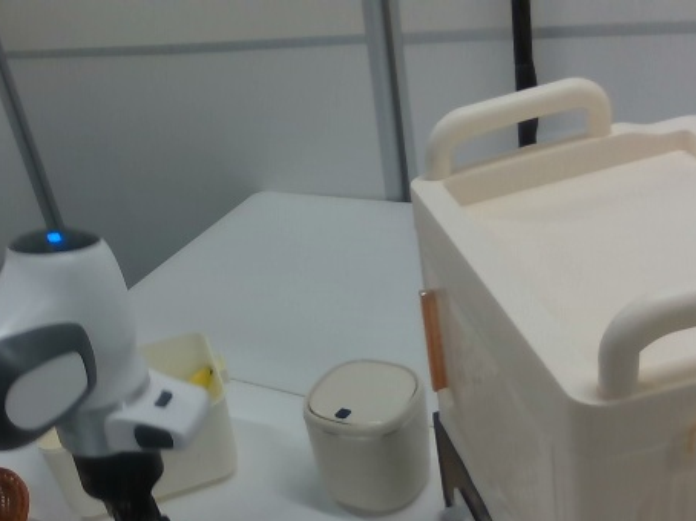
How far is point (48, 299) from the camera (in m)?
0.672
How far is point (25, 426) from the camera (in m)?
0.661
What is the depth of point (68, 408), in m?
0.682
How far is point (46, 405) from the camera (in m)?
0.668
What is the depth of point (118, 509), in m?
0.820
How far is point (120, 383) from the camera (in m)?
0.735
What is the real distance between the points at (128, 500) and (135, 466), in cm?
3.3
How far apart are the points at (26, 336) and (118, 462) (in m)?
0.159
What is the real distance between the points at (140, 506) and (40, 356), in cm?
20.0
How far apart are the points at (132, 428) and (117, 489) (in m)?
0.073
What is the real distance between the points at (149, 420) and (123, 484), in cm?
7.8
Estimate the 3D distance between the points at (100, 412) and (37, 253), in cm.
13.8
